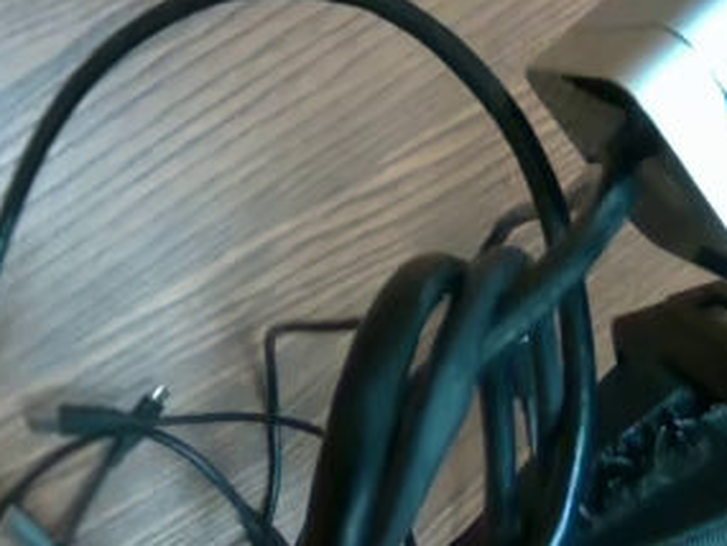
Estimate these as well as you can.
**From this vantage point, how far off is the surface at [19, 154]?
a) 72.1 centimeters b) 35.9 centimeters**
b) 35.9 centimeters

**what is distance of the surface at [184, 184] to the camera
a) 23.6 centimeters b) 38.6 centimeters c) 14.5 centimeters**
b) 38.6 centimeters

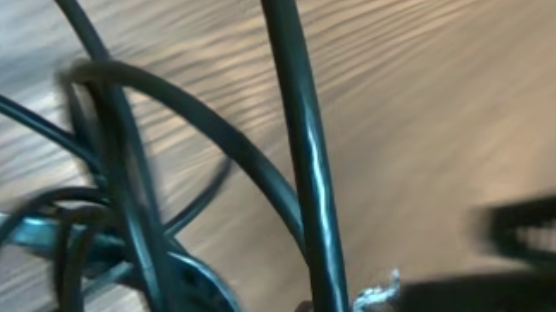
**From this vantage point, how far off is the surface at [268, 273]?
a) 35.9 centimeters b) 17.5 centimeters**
a) 35.9 centimeters

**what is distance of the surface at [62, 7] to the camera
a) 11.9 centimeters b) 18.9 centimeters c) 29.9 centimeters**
c) 29.9 centimeters

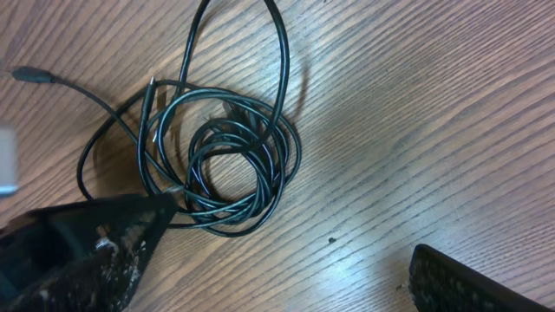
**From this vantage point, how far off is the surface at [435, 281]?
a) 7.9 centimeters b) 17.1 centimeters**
a) 7.9 centimeters

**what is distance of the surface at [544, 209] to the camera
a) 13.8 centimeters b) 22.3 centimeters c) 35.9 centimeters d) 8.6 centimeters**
b) 22.3 centimeters

